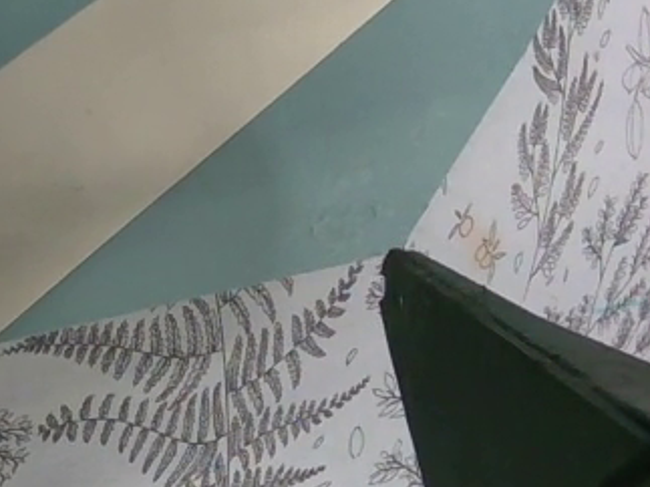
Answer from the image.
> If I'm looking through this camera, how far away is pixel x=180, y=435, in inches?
8.5in
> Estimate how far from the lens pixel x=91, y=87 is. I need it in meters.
0.168m
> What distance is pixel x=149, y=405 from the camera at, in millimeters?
206mm
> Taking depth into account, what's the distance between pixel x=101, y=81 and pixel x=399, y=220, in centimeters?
10.0cm
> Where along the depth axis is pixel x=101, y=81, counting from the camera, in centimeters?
16.9cm
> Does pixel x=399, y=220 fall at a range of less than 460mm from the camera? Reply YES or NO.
YES
